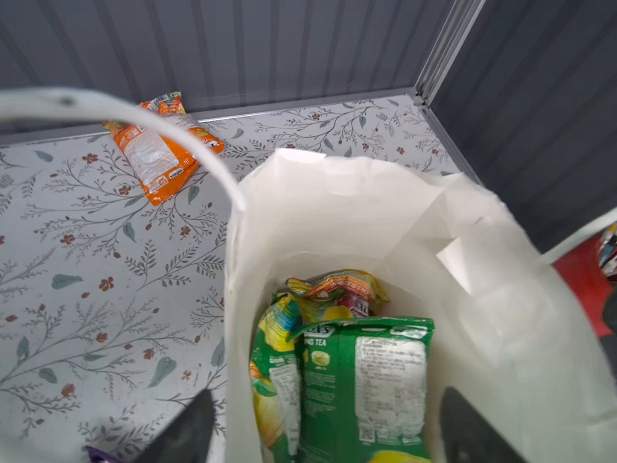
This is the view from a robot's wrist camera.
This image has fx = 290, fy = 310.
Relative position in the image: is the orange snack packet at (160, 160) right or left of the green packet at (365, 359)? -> left
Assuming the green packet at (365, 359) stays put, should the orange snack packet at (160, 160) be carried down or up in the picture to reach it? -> down
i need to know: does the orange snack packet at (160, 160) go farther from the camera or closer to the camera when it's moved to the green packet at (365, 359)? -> closer
